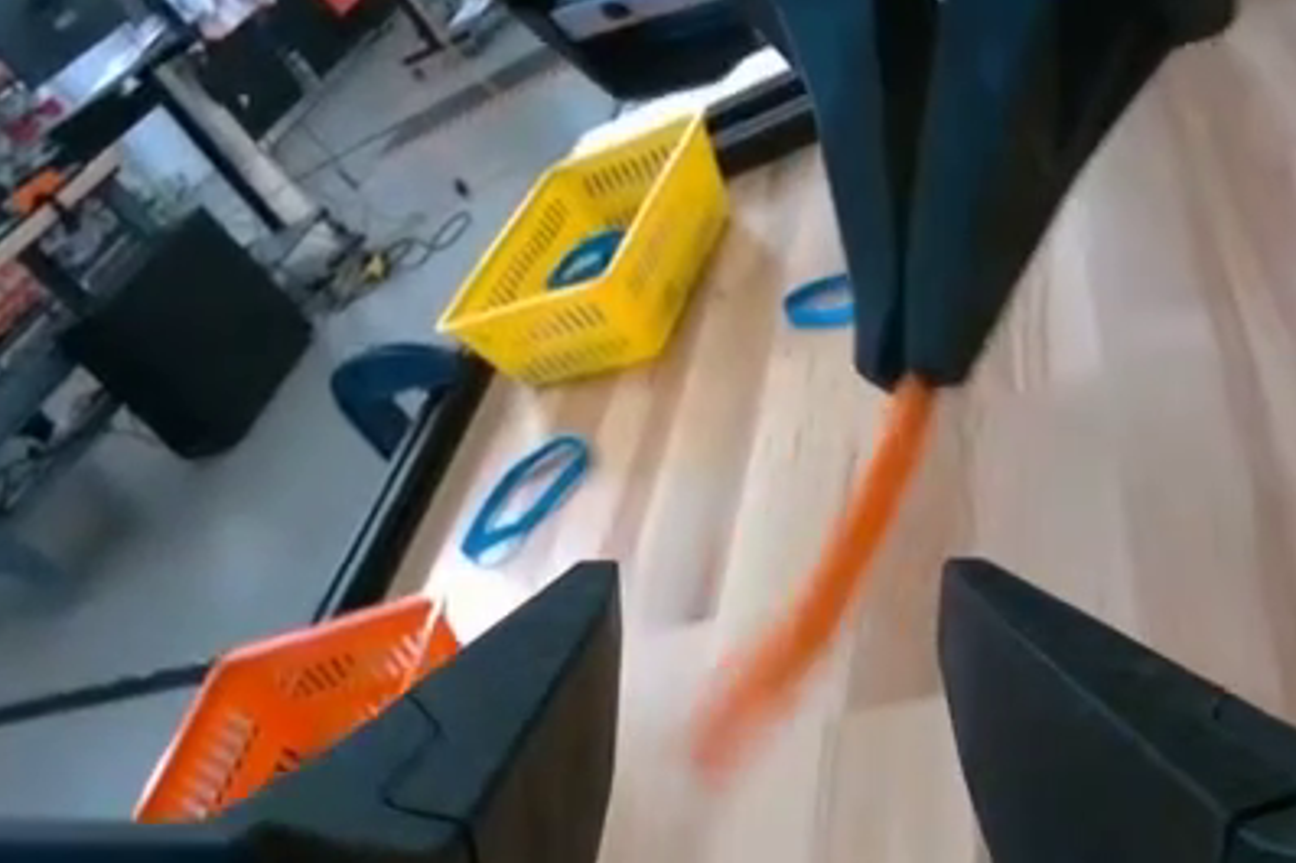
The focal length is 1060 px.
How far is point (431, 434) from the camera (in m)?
0.540
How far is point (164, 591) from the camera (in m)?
2.891
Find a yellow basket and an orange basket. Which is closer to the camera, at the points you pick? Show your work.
Yellow basket: at (584, 327), depth ≈ 49.7 cm
Orange basket: at (310, 682), depth ≈ 38.6 cm
Comparison: 38.6 < 49.7
Closer: orange basket
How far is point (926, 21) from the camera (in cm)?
15.7
